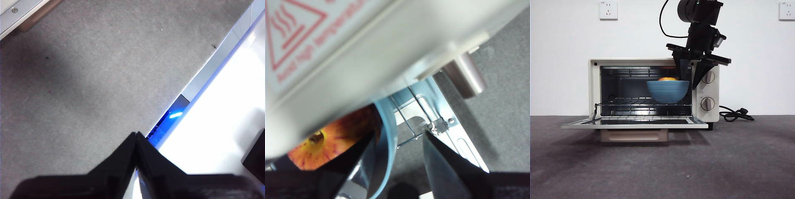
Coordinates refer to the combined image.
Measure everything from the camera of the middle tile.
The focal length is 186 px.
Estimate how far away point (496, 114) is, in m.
0.226
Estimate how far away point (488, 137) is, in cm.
23.4
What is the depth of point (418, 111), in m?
0.215
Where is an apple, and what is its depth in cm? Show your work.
Position in the image: (327, 143)
Edge pixels: (294, 164), (374, 114)
Apparent size = sqrt((374 - 294)^2 + (164 - 114)^2) = 94 px
Actual size ≈ 6.9 cm
Depth = focal length * actual size / apparent size = 186 * 6.9 / 94 = 13.7 cm
